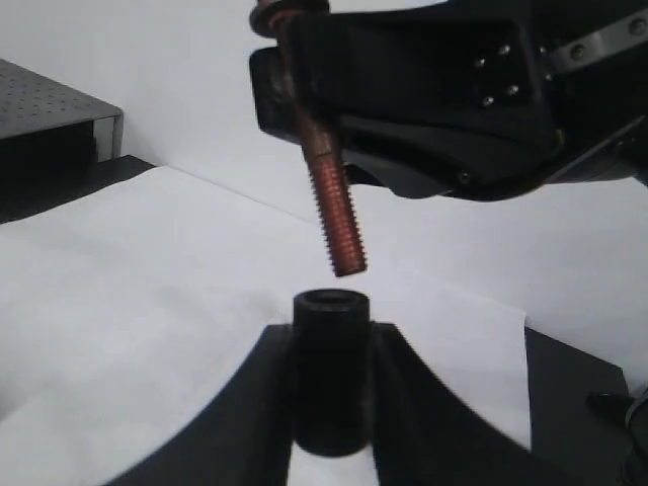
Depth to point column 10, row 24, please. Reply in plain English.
Point column 10, row 24 appears at a camera distance of 764 mm.
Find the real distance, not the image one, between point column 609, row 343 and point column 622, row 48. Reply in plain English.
From point column 609, row 343 to point column 622, row 48 it is 601 mm.
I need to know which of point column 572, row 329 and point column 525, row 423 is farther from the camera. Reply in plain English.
Depth comparison of point column 572, row 329 and point column 525, row 423: the farther is point column 572, row 329.
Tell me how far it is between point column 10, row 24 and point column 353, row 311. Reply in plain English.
A straight line from point column 10, row 24 to point column 353, row 311 would be 875 mm long.
